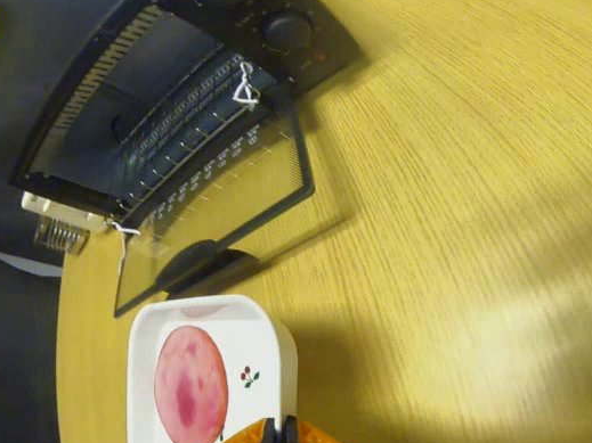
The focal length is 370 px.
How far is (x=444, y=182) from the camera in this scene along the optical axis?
215 millimetres

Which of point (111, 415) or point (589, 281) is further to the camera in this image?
point (111, 415)

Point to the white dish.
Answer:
(258, 335)

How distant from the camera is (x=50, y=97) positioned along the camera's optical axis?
0.788 ft

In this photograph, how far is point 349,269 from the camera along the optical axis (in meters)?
0.233

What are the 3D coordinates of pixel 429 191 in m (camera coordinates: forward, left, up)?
(0.219, -0.083, 0.023)

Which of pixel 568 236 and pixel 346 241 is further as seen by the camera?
pixel 346 241

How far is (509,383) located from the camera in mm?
143

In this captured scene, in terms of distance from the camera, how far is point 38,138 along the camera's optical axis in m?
0.269

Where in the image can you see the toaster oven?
(191, 85)

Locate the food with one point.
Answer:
[191, 387]

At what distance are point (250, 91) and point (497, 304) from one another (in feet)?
0.818

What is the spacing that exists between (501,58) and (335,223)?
0.199 metres

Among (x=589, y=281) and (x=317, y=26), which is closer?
(x=589, y=281)

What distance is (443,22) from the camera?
268mm

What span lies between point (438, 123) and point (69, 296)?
0.669 m

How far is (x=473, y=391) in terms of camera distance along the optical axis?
0.502 feet

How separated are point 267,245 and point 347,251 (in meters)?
0.075

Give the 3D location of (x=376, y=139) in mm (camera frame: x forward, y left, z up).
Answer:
(263, -59, 71)

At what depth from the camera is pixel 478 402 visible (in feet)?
0.487
